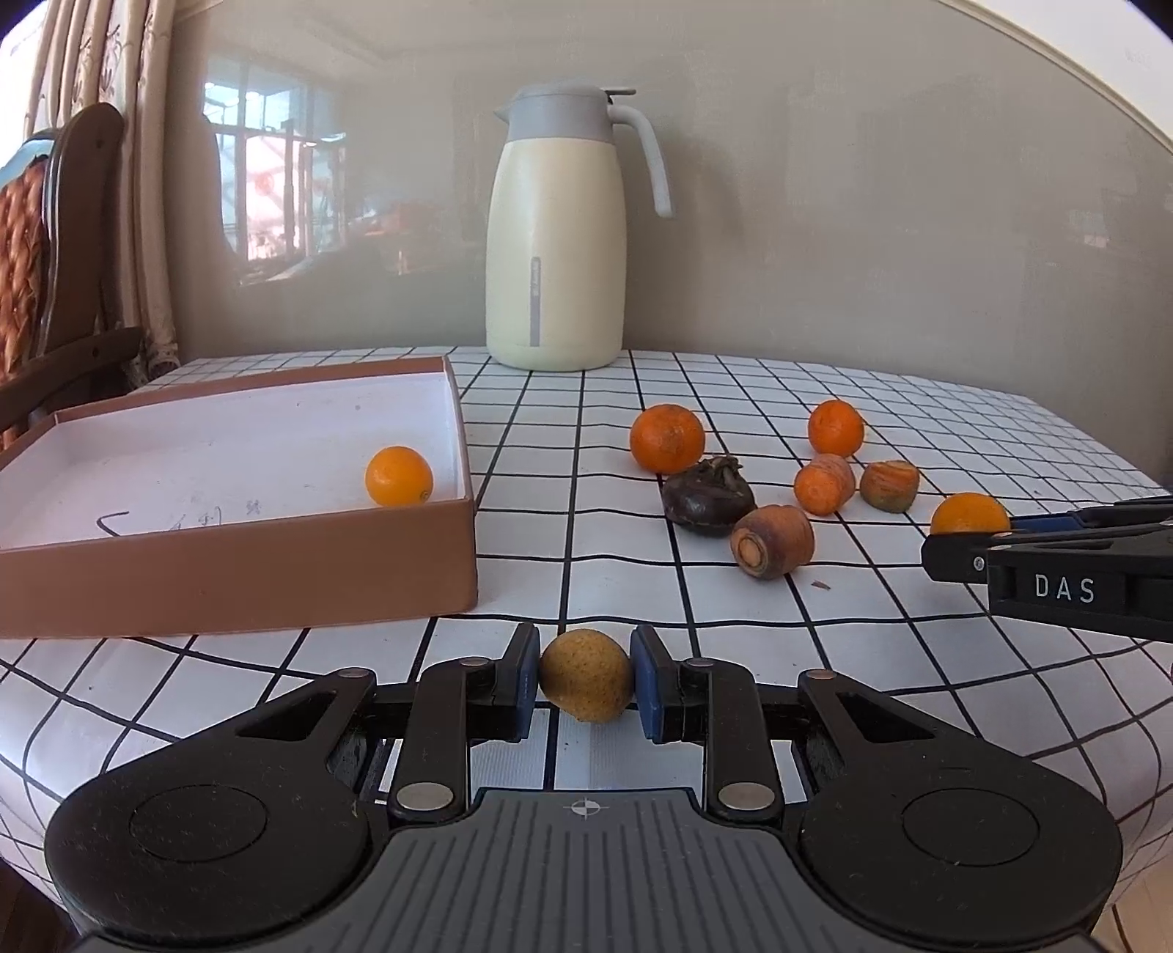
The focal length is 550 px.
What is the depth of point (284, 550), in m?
0.165
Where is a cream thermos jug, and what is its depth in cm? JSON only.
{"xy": [556, 235], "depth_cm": 43.1}
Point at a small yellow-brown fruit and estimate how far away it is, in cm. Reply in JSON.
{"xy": [587, 675], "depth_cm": 13.2}
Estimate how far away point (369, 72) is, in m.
0.457
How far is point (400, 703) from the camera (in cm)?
8.9
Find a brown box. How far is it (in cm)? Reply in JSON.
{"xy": [243, 580], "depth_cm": 16.5}
